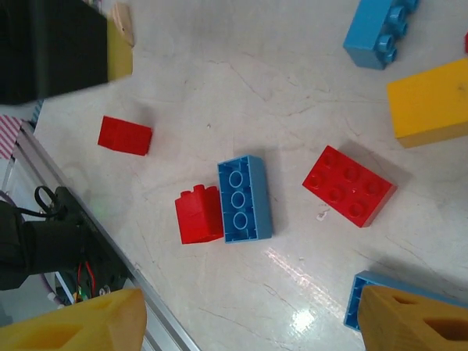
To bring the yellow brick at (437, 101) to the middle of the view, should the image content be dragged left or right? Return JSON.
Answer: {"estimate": "left"}
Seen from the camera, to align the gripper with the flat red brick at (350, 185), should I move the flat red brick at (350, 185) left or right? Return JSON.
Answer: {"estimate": "left"}
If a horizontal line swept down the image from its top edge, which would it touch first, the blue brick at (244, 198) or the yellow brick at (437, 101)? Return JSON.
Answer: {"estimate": "the yellow brick"}
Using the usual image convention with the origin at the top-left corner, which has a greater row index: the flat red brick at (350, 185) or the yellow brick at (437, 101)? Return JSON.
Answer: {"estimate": "the flat red brick"}
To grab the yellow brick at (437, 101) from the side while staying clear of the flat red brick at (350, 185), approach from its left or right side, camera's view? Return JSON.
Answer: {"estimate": "right"}
